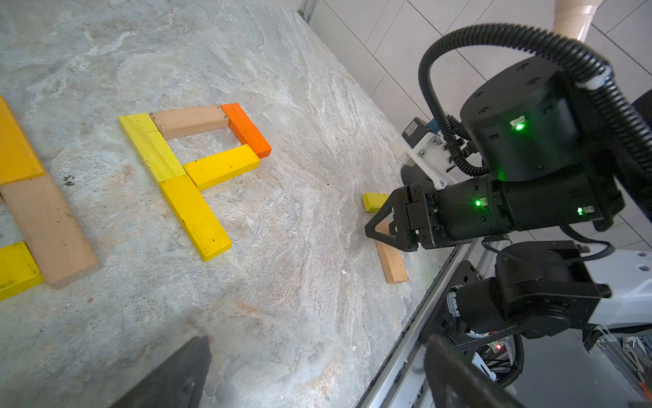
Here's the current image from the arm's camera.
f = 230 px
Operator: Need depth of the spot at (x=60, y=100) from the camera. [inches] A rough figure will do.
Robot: It's about 10 inches away.
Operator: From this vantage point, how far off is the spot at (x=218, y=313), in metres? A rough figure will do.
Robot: Estimated at 0.21 metres.
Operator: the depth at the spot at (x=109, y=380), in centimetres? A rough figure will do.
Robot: The depth is 16 centimetres.
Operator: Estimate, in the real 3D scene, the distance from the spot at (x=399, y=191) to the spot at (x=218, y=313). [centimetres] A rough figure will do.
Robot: About 23 centimetres apart.
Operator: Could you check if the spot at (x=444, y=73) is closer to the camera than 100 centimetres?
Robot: yes
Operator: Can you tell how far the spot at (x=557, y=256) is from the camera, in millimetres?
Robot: Looks like 247 millimetres.
